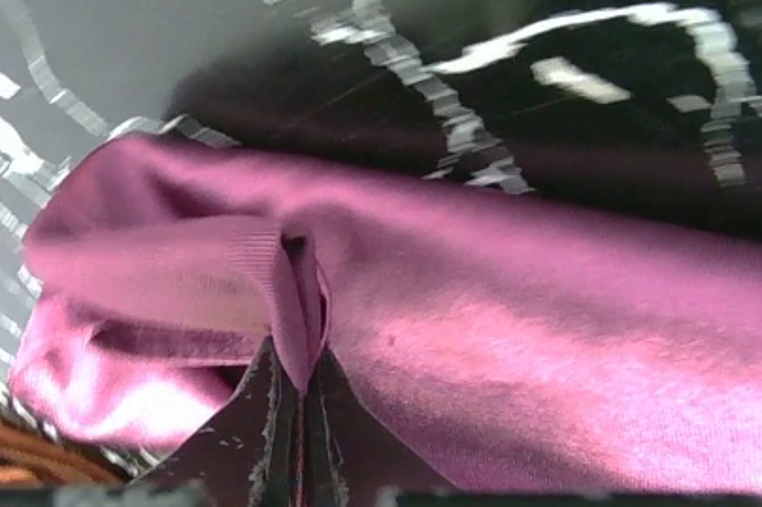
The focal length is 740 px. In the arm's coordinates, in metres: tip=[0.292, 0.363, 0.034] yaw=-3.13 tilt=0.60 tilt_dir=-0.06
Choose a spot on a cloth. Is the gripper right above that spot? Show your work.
Cloth: at (544, 345)
Where the gripper would land: (359, 297)
Error right in the image ≈ 0.041 m
Error up in the image ≈ 0.030 m (measured parallel to the ground, though from here the point appears below the landing spot)
Image right, in the arm's axes = (cos(yaw), sin(yaw)) = (cos(-3.13), sin(-3.13)) = (-1.000, -0.012)
Image up, in the arm's axes = (-sin(yaw), cos(yaw)) = (0.012, -1.000)
Move = error right × image right + error up × image up = 0.041 × (-1.000, -0.012) + 0.030 × (0.012, -1.000) = (-0.041, -0.030) m
Target = tip + move = (0.292, 0.363) + (-0.041, -0.030) = (0.251, 0.333) m
Length of the move = √((-0.041)² + (-0.030)²) = 0.051 m
Lined up (within 0.02 m)? 0.051 ≥ 0.02, so no
